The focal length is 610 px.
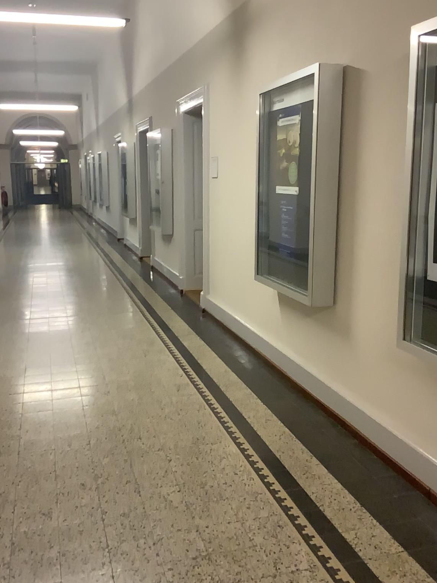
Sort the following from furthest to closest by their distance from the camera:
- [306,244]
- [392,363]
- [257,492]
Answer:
[306,244], [392,363], [257,492]

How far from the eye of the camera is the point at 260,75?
15.7ft

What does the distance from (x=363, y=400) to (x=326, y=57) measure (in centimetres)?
211

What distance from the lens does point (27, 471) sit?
3228mm

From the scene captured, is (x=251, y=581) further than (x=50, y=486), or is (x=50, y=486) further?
(x=50, y=486)

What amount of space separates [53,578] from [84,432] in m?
1.34

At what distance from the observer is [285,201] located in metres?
4.37

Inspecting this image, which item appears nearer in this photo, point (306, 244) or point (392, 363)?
point (392, 363)

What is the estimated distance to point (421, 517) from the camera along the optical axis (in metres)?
2.83

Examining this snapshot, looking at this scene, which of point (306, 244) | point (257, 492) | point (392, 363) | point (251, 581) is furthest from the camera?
point (306, 244)

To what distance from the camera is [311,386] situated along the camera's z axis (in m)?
4.33

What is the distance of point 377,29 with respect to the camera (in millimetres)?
3249

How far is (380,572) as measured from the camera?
2.44m

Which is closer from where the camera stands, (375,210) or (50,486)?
(50,486)

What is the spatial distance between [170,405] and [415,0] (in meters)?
2.81

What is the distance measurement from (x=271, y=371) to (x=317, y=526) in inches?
87.5

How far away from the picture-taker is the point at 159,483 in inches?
123

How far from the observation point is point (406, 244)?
10.2 ft

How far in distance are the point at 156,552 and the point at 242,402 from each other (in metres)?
1.66

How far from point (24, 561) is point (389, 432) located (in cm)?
194

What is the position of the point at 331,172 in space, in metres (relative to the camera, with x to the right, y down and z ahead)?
(0.70, -0.73, 3.75)

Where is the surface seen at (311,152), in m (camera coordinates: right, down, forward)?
(0.60, -0.90, 3.93)

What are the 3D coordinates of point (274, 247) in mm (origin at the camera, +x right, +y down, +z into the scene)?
(420, -329, 4582)
